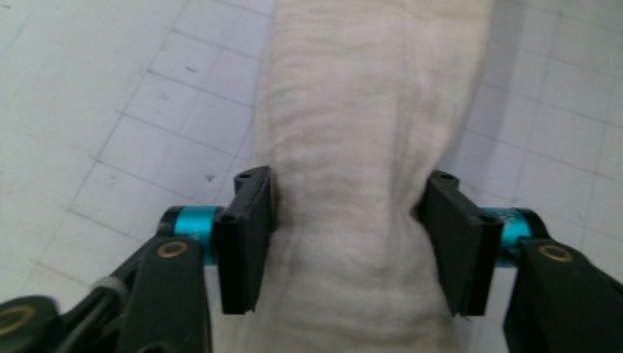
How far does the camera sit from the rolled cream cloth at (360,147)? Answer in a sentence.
The image puts the rolled cream cloth at (360,147) at a depth of 3.3 inches.
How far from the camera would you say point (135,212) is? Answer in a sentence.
Seen from the camera, point (135,212) lies at a depth of 4.4 inches.
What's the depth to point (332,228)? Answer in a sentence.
Looking through the camera, point (332,228) is about 3.2 inches away.
